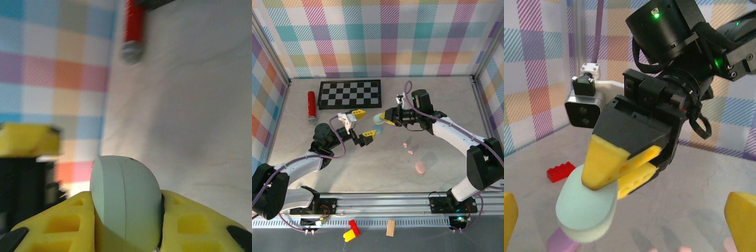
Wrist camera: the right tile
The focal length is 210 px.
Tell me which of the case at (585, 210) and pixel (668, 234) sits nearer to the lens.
case at (585, 210)
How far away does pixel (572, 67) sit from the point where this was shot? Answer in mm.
829
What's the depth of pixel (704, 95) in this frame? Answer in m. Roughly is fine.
0.26
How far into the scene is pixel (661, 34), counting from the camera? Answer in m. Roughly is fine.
0.21
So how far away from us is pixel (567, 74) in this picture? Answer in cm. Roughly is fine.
80
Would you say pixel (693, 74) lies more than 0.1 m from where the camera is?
yes
